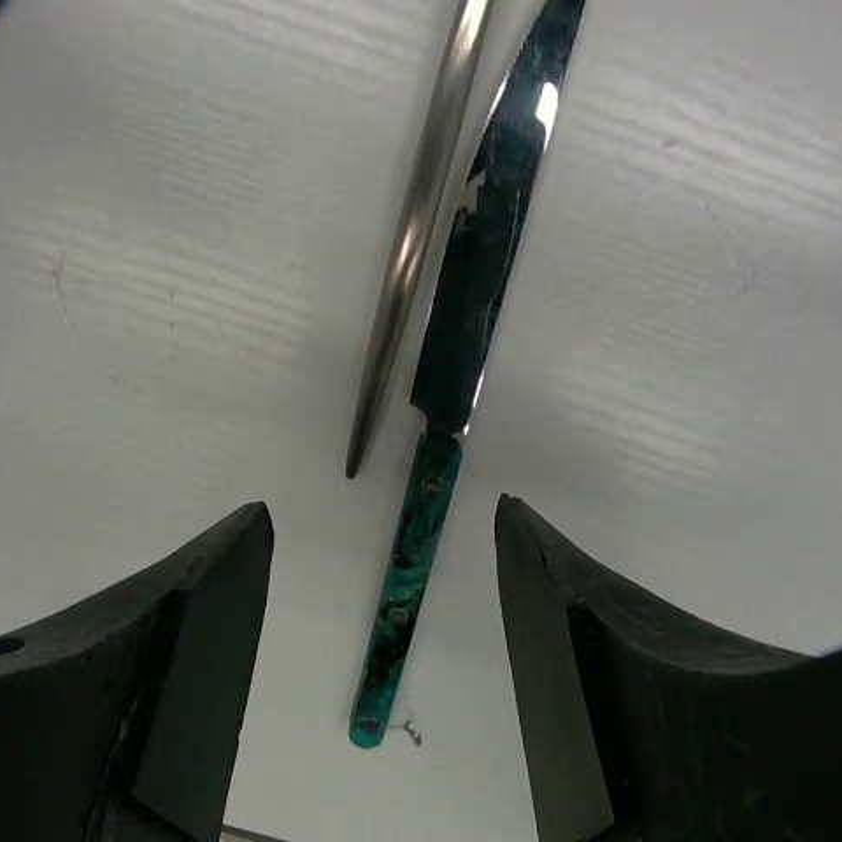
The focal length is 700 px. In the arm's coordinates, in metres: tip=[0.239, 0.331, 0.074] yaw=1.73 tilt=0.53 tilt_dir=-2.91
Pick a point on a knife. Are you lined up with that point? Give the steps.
Knife: at (492, 214)
Where the gripper would land: (395, 435)
Error right in the image ~ 0.025 m
Error up in the image ~ 0.060 m
Image right, in the arm's axes = (cos(yaw), sin(yaw)) = (cos(1.73), sin(1.73)) = (-0.159, 0.987)
Image up, in the arm's axes = (-sin(yaw), cos(yaw)) = (-0.987, -0.159)
Move = error right * image right + error up * image up = 0.025 * (-0.159, 0.987) + 0.060 * (-0.987, -0.159) = (-0.063, 0.015) m
Goal = tip + move = (0.239, 0.331) + (-0.063, 0.015) = (0.176, 0.346) m
Distance to move = sqrt((-0.063)**2 + 0.015**2) = 0.065 m
Lined up (within 0.02 m)? 0.065 >= 0.02, so no
